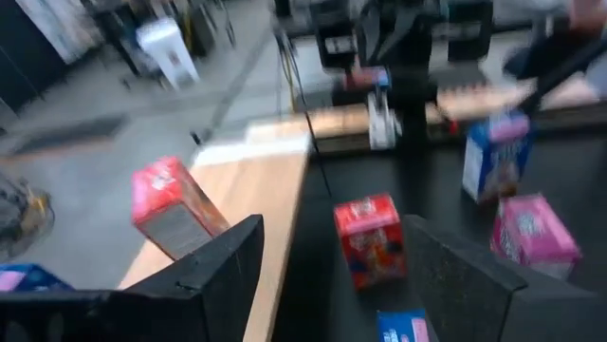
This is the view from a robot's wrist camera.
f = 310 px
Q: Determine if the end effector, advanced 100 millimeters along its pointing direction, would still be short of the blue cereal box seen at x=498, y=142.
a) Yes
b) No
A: a
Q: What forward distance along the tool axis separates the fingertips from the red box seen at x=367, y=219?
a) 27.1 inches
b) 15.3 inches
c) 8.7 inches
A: c
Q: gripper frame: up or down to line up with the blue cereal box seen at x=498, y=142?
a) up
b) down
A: b
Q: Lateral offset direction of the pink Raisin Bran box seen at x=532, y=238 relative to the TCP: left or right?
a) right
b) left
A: a
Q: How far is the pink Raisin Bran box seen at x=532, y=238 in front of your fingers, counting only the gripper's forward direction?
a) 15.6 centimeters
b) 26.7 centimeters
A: a
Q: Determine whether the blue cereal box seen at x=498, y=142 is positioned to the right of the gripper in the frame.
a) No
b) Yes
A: b
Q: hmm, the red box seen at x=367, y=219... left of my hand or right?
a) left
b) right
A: b
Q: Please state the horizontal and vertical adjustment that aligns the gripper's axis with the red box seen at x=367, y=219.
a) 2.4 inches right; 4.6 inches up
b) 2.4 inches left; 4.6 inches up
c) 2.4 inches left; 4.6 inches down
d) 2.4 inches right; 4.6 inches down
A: d
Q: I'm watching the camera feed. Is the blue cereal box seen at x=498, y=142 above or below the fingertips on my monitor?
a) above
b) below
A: a
